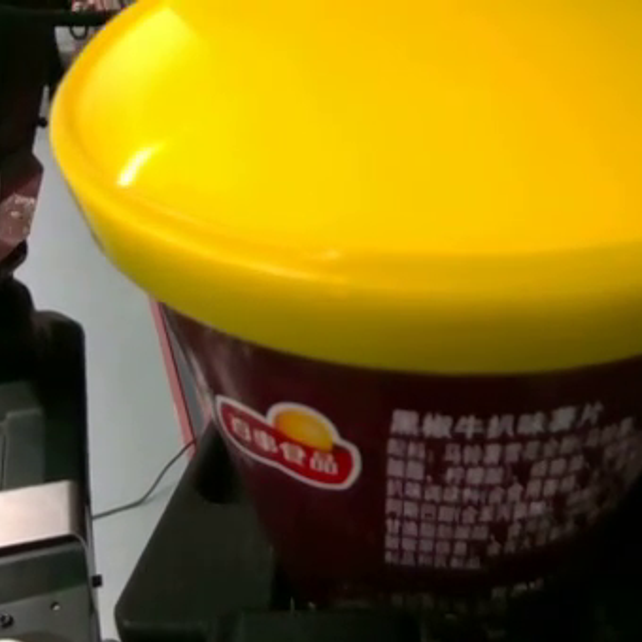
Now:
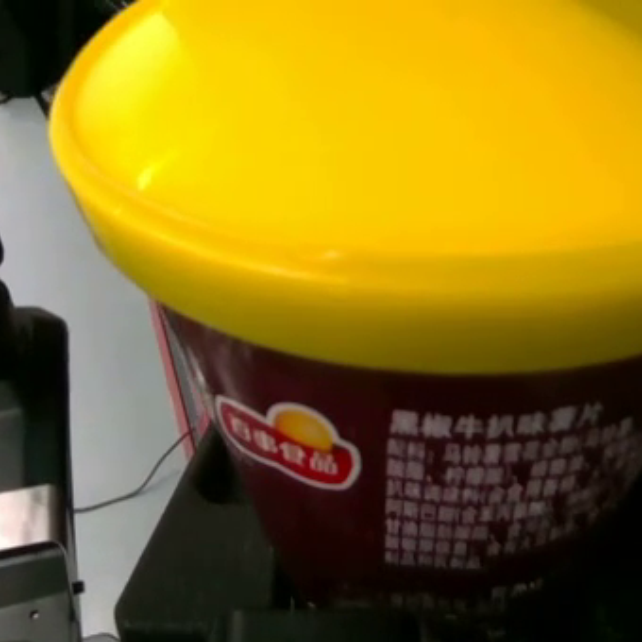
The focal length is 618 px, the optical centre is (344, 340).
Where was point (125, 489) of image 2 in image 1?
[130, 498]
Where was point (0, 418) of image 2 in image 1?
[21, 417]
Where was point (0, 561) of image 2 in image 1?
[22, 554]
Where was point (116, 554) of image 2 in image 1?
[117, 556]
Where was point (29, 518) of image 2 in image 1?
[49, 512]
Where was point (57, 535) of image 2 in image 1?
[77, 528]
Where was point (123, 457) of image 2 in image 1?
[127, 466]
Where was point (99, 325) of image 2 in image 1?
[103, 336]
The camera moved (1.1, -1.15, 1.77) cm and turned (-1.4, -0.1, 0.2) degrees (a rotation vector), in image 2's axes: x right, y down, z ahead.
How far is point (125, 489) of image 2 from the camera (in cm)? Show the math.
Same point in image 1: (130, 498)
Lens distortion: small
With the camera's turn undone = (130, 498) rotated by (1.4, 0.1, -0.2) degrees = (133, 483)
Disparity in x = 133 - 125 = 8 px, too small to triangulate
Depth ≈ 140.9 cm
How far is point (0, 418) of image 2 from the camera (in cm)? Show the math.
Same point in image 1: (21, 417)
Lens distortion: small
With the camera's turn undone = (21, 417) rotated by (1.4, 0.1, -0.2) degrees = (24, 403)
Disparity in x = 24 - 0 = 24 px
Pixels from centre = 24 - 344 = -320 px
Depth = (focal length · move right - pixels from centre · move ahead) / disparity = (618 · 1.1 - (-320) · 1.77) / 24 = (679.8 - (-566.4)) / 24 = 1246.2 / 24 = 51.9 cm
